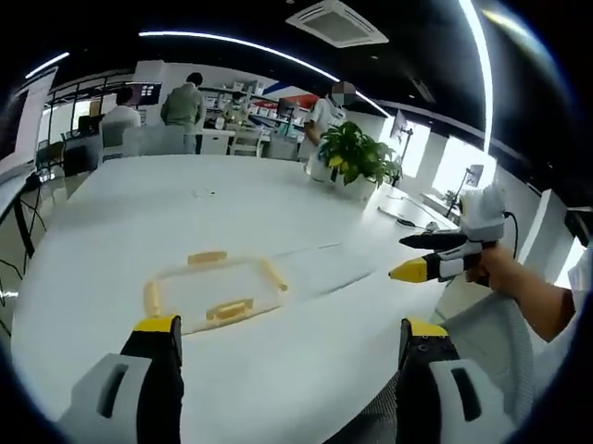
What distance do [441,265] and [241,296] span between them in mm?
267

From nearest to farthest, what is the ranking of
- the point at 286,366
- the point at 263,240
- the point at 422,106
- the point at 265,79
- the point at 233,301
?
1. the point at 286,366
2. the point at 233,301
3. the point at 263,240
4. the point at 422,106
5. the point at 265,79

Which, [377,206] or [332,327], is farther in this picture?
[377,206]

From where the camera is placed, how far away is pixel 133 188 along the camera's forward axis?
1.430 ft

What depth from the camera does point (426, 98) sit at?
3355mm

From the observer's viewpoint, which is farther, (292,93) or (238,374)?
(292,93)

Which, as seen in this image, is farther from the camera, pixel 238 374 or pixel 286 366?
pixel 286 366

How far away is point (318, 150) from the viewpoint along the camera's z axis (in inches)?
37.61

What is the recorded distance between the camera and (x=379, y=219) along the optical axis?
724 mm

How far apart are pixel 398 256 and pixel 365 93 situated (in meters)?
6.053

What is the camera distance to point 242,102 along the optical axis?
453.2cm

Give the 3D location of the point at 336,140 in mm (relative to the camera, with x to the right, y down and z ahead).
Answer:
(184, -382, 775)

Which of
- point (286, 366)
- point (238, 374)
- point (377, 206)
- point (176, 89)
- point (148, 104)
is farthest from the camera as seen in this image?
point (148, 104)

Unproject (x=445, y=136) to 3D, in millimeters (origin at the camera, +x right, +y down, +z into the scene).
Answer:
(4069, -2483, 3667)

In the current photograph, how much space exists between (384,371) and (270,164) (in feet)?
3.634

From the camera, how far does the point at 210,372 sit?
14.9 cm

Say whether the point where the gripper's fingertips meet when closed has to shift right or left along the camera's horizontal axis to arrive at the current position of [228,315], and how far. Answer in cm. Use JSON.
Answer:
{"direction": "left", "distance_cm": 7.6}

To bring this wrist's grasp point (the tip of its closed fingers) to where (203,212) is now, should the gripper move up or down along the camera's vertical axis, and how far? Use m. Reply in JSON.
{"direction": "up", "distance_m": 0.088}

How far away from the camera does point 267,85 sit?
450.0cm

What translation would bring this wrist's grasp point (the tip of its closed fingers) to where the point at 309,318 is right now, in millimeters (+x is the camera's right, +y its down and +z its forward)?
(24, 75, 128)

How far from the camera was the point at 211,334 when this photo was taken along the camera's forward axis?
19.0 cm

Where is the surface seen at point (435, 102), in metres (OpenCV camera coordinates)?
(3.697, -3.320, 3.317)

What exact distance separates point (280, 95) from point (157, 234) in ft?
19.124

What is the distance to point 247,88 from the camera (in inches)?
172.60

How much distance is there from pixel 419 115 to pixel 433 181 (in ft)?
6.634

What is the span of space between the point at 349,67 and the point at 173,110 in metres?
4.471

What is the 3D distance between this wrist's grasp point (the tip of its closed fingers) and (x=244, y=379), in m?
0.121
